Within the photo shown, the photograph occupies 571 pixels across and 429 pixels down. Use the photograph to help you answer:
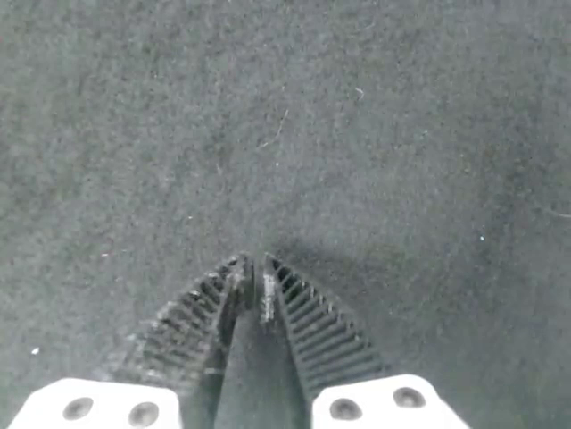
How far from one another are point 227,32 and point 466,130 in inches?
3.82

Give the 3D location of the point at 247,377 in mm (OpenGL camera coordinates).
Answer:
(-11, -57, -139)

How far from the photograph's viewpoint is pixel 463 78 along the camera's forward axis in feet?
0.51

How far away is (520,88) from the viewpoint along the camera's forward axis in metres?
0.16

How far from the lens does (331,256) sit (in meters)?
0.15

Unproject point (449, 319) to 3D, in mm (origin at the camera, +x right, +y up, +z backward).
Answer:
(62, -40, -149)

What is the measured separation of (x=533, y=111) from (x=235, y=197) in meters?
0.12

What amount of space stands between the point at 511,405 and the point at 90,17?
0.676 ft

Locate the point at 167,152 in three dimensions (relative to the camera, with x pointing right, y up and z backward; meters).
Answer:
(-0.040, 0.021, -0.144)

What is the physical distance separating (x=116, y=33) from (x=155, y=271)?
8.5 centimetres

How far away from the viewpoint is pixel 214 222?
144 mm

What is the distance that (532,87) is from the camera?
0.517 feet

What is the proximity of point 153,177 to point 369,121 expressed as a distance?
8.2 centimetres

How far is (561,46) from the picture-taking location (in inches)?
6.25

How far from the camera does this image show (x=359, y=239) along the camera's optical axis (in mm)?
148

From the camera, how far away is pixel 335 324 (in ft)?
0.32

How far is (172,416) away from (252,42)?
125 mm

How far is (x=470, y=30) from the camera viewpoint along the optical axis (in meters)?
0.16
